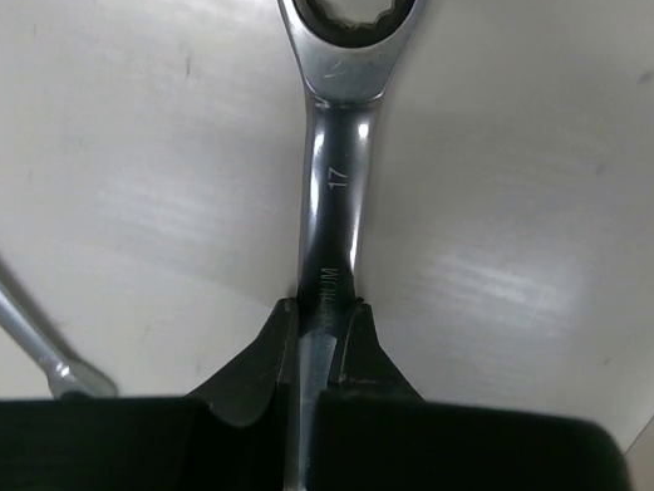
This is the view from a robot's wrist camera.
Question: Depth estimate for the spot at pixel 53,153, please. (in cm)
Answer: 13.2 centimeters

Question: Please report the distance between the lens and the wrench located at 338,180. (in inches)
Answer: 4.9 inches

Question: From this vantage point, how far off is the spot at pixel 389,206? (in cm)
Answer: 13.4 centimeters

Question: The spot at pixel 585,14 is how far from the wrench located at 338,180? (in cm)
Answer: 6.6 centimeters

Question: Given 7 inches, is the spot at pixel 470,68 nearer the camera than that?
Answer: yep

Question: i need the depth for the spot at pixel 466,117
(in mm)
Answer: 121 millimeters

